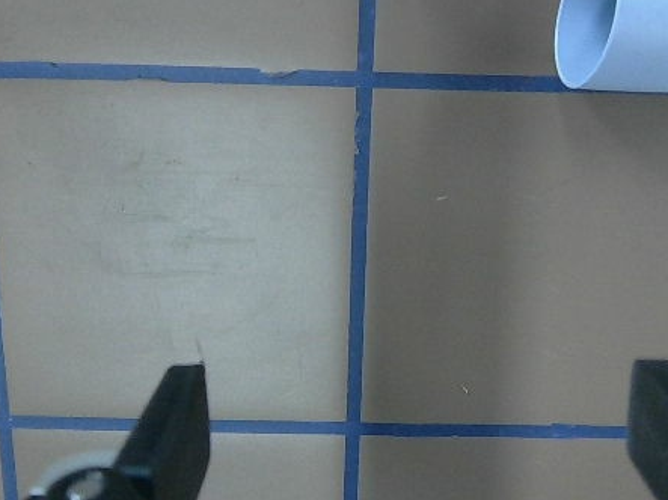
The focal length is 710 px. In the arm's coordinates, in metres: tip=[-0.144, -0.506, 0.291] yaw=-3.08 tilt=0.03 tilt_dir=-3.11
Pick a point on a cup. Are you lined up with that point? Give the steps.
Cup: at (650, 23)
Spot straight below the gripper: (380, 176)
Gap right in the picture ≈ 0.133 m
Gap up in the picture ≈ 0.086 m
Picture right, in the arm's axes = (cos(yaw), sin(yaw)) = (cos(-3.08), sin(-3.08)) = (-0.998, -0.062)
Picture up, in the arm's axes = (-sin(yaw), cos(yaw)) = (0.062, -0.998)
Move = gap right * picture right + gap up * picture up = 0.133 * (-0.998, -0.062) + 0.086 * (0.062, -0.998) = (-0.127, -0.094) m
Target = tip + move = (-0.144, -0.506) + (-0.127, -0.094) = (-0.271, -0.600) m
Distance to move = sqrt((-0.127)^2 + (-0.094)^2) = 0.158 m
Lined up (within 0.02 m)? 0.158 >= 0.02, so no
